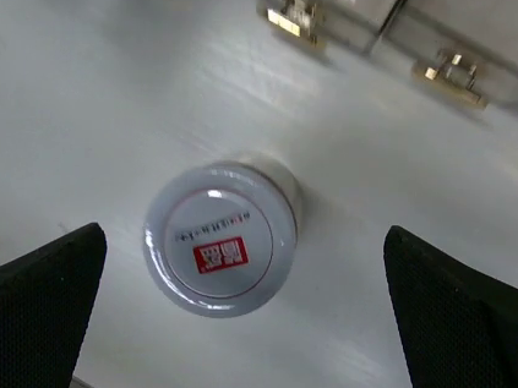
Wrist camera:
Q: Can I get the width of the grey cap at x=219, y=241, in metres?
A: My estimate is 0.061 metres.
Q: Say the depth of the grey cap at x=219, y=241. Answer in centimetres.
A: About 18.7 centimetres from the camera.
